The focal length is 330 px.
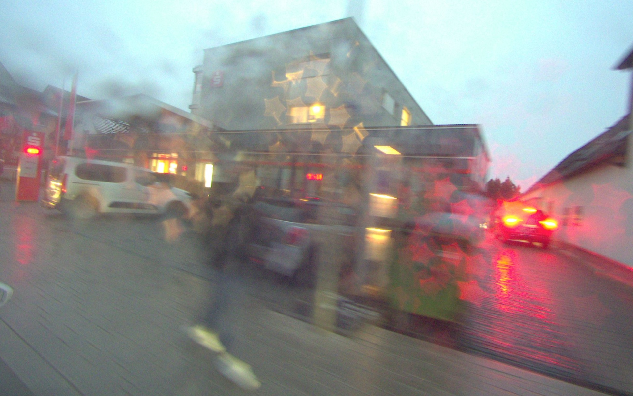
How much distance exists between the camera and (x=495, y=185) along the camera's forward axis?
48800 millimetres

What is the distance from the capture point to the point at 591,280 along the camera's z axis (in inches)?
327

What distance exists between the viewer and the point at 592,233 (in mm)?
11093

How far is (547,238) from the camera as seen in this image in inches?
537

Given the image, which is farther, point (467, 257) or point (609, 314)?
point (609, 314)

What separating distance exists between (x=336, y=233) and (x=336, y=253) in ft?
0.72

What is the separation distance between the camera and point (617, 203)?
9.50 metres

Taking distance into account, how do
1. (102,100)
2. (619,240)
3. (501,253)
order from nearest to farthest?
(619,240) < (501,253) < (102,100)

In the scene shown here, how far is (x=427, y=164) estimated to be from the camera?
39.5ft

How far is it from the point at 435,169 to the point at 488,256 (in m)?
8.34

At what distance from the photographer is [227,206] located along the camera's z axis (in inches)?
105

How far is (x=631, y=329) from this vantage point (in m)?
4.90

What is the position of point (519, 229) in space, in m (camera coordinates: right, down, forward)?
(8.73, 0.93, 14.11)

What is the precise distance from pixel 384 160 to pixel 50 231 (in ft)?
25.1

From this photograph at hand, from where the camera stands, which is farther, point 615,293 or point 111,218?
point 111,218

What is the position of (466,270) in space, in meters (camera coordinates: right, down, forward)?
(1.68, 0.69, 3.68)

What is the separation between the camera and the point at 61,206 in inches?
363

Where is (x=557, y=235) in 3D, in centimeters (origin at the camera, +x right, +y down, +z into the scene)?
(1116, 126, 1515)

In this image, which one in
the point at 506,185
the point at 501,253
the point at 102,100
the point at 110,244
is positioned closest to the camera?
the point at 110,244

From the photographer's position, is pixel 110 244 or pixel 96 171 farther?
pixel 96 171

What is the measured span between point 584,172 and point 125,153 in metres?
24.9

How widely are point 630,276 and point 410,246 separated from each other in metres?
8.33

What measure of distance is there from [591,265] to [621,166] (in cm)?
329
